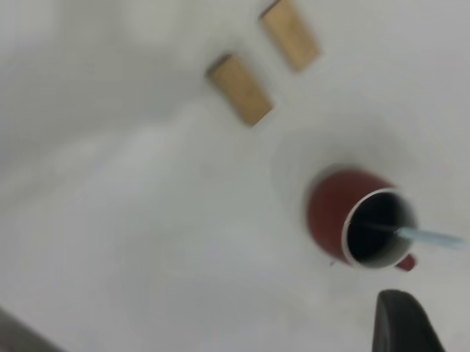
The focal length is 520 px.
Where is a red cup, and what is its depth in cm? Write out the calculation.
Position in the image: (353, 203)
Endpoints: (307, 215), (416, 222)
Span in pixels = sqrt((416 - 307)^2 + (222 - 215)^2) = 109 px
True span ≈ 10.8 cm
Depth = focal length * true span / span in pixels = 520 * 10.8 / 109 = 51.5 cm
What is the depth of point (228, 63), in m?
0.470
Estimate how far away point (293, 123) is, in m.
0.528
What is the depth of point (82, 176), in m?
0.477
